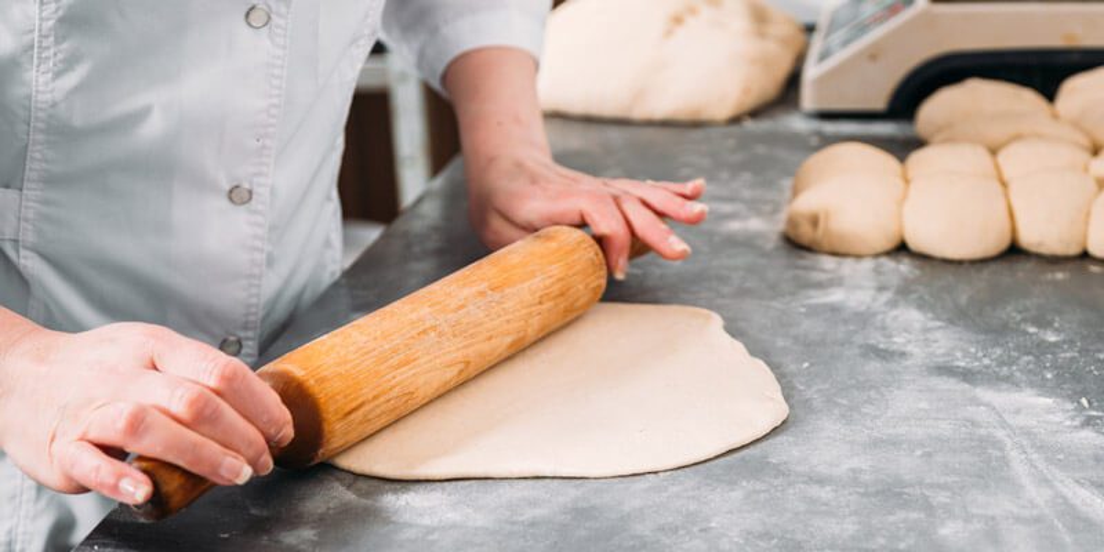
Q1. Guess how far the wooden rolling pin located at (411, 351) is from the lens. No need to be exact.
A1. approximately 104 centimeters

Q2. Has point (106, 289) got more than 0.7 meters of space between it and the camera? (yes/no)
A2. yes

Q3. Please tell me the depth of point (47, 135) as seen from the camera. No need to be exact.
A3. approximately 110 centimeters

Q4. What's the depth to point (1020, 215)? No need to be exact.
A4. approximately 131 centimeters

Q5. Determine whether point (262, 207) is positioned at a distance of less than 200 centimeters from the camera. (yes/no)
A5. yes

